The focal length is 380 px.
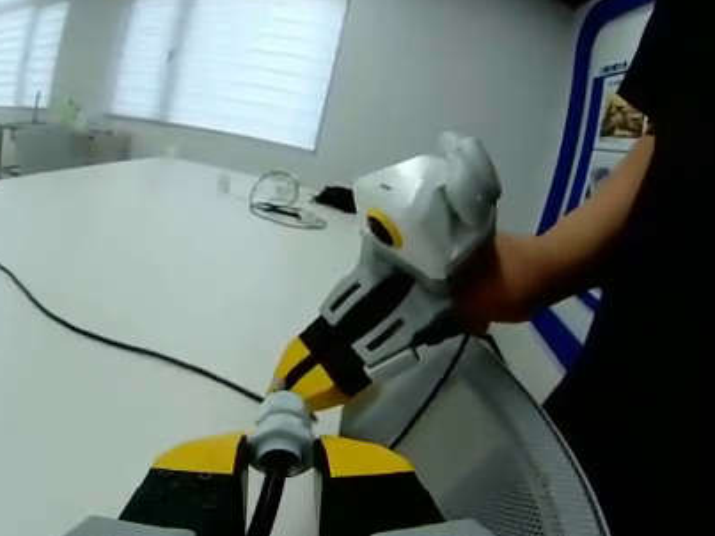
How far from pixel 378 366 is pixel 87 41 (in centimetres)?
354.6

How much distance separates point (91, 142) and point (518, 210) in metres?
3.032

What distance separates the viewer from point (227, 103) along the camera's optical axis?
2.343 m

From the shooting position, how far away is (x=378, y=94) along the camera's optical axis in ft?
7.463

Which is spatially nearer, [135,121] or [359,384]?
[359,384]

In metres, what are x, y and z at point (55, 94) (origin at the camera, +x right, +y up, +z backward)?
(-2.577, 1.591, -2.265)

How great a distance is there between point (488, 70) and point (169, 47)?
90.25 inches

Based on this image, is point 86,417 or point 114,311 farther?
point 114,311

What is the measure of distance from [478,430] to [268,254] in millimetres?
672

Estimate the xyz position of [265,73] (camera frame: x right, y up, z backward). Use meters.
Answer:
(-0.579, 1.341, -2.280)

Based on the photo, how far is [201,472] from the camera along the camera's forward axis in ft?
0.255

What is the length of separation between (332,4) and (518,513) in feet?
9.021

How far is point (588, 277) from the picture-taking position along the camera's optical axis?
0.871 feet

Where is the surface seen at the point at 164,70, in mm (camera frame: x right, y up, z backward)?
(-1372, 1509, -2255)

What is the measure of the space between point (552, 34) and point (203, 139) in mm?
2676

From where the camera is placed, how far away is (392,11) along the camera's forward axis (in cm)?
209.4

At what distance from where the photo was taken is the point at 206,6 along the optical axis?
6.915 ft

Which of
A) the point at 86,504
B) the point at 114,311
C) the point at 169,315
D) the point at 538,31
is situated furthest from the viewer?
the point at 538,31

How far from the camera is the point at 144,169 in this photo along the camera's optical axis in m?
1.433

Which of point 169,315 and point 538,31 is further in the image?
point 538,31

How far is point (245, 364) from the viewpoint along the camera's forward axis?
0.445m

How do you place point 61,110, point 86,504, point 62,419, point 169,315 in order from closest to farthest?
point 86,504, point 62,419, point 169,315, point 61,110

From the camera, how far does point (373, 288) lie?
262 millimetres
